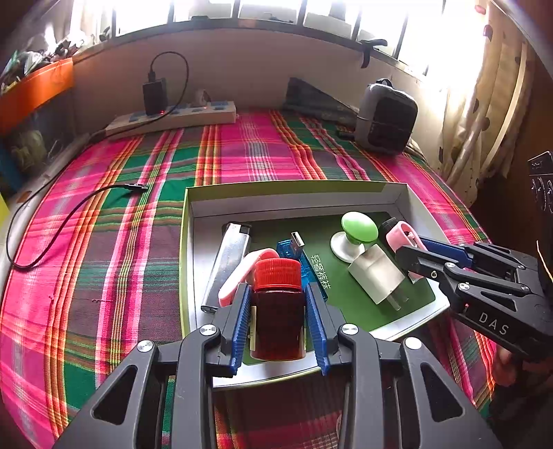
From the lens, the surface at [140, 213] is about 18.1 centimetres away.
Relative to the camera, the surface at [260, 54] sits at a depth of 33.1 centimetres.
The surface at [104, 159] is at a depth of 24.0 centimetres.
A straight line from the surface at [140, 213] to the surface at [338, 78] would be 50.1 centimetres long.
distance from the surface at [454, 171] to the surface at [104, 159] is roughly 78.9 centimetres
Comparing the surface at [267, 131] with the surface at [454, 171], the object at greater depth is the surface at [454, 171].
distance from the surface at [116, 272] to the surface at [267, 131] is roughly 30.8 centimetres
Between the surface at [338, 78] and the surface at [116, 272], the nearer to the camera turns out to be the surface at [116, 272].
